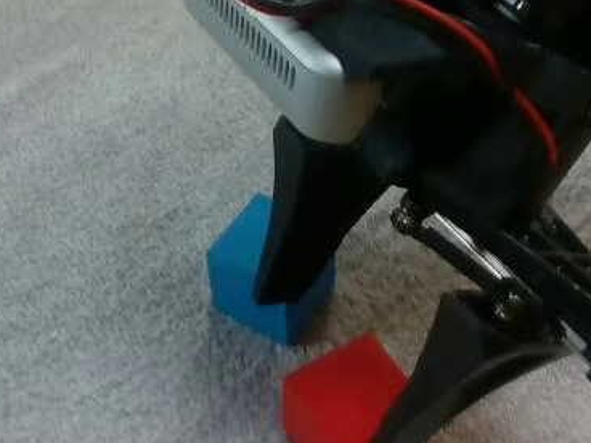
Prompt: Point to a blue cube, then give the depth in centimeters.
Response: (236, 273), 40 cm

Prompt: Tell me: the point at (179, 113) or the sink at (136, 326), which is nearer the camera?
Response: This photo doesn't show any sink.

